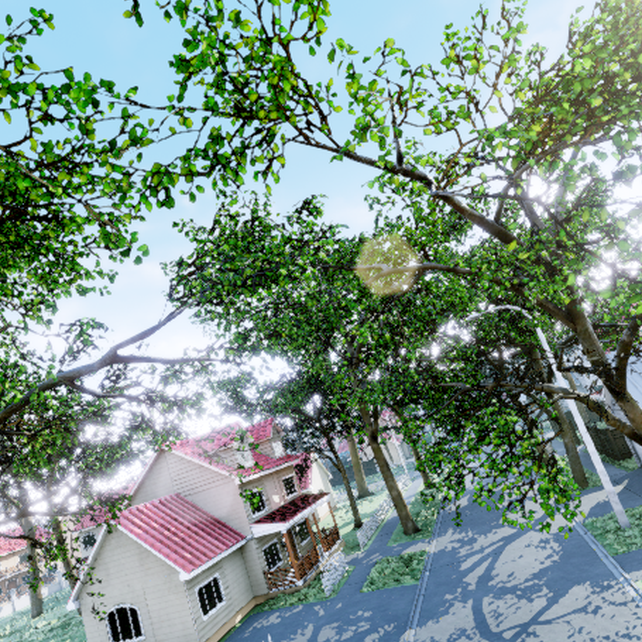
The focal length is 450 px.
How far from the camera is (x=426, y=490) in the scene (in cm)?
4091

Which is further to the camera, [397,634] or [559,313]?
[397,634]

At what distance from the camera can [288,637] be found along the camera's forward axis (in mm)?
16803

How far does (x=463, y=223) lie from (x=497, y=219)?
63.2 feet

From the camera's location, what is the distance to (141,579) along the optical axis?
1900 centimetres

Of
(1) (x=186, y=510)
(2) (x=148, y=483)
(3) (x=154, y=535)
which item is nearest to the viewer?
(3) (x=154, y=535)

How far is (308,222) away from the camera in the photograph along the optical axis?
1111 centimetres

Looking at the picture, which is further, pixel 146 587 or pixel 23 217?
pixel 146 587

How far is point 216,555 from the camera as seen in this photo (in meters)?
20.2

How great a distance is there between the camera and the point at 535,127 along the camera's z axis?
22.1 feet

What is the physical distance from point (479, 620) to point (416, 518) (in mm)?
17441

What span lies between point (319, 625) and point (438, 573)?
18.8 feet

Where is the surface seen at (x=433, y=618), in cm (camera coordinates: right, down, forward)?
(391, 1042, 1502)

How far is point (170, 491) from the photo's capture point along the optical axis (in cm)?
2485

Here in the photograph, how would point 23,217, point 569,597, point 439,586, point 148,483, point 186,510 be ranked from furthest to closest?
point 148,483, point 186,510, point 439,586, point 569,597, point 23,217

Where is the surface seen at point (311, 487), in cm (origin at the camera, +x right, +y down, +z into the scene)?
(-101, 1601, 4172)

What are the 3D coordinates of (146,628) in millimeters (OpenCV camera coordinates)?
(-7730, 13603, 18526)

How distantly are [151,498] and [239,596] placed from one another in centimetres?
773

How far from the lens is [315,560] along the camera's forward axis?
24445mm

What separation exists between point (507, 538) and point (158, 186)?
2202cm

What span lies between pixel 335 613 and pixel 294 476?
1301cm

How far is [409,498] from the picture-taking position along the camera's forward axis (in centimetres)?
3908

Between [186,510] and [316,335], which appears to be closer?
[186,510]
